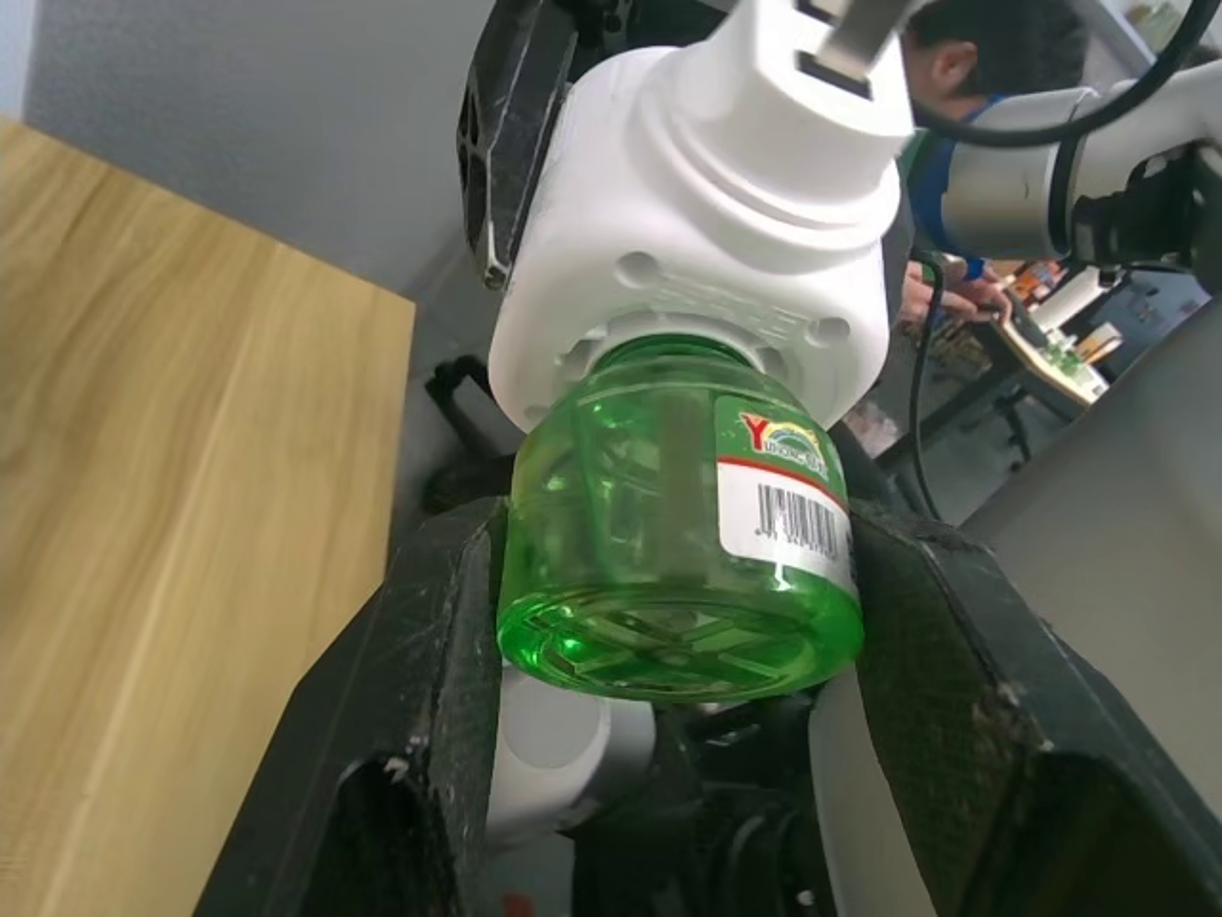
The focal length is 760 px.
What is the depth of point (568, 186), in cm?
9.4
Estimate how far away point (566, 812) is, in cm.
40.0
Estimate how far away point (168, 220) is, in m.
0.44
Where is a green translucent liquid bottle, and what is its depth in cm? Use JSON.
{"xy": [680, 545], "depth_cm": 7.4}
